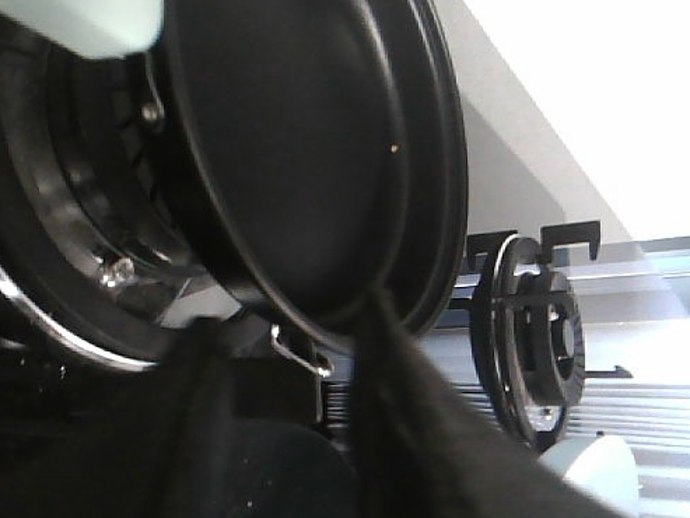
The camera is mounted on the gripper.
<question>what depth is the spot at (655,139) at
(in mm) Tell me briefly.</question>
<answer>In camera coordinates, the spot at (655,139) has a depth of 831mm.</answer>
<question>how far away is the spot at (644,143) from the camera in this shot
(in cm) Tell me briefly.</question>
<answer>The camera is separated from the spot at (644,143) by 84.2cm.</answer>
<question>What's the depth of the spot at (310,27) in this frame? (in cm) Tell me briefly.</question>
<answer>The estimated depth of the spot at (310,27) from the camera is 24.6cm.</answer>
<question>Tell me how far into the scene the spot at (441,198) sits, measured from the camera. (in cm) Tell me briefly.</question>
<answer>The distance between the lens and the spot at (441,198) is 27.2cm.</answer>
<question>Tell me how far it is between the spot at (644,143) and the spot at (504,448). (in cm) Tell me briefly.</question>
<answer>A string stretched from the spot at (644,143) to the spot at (504,448) would measure 84.9cm.</answer>
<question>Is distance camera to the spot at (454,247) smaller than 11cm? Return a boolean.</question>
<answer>False</answer>
